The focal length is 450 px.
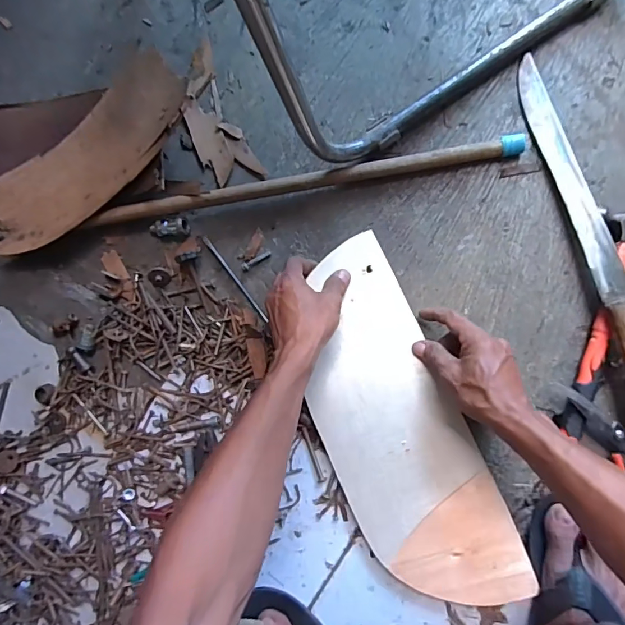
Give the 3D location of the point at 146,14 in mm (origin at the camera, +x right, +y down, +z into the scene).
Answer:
(-210, -377, 576)

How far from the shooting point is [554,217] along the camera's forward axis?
1.632 ft

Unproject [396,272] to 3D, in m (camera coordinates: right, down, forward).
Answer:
(0.101, -0.047, 0.528)

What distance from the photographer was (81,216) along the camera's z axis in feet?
1.800

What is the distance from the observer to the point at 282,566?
527 millimetres

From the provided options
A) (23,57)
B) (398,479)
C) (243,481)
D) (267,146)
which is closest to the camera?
(243,481)

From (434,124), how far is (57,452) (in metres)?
0.612

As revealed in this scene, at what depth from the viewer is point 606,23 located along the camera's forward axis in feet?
1.621

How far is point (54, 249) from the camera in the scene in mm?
582

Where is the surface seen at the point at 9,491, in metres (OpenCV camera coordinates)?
(-0.380, 0.226, 0.566)

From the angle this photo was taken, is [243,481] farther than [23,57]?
No

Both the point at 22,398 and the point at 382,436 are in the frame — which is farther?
the point at 22,398

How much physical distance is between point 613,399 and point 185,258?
1.703ft

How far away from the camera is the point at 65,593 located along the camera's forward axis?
0.553 metres

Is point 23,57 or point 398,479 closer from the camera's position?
point 398,479

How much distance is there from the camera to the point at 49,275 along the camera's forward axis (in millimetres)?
586

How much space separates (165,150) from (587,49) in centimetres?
50.5

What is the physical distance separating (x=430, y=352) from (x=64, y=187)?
1.587ft

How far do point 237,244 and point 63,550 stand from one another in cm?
43.6

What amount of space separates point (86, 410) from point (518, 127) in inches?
24.30

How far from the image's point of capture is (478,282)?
20.15 inches

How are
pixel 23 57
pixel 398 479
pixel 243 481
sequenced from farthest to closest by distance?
pixel 23 57 → pixel 398 479 → pixel 243 481

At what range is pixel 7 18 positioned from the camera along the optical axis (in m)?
0.618
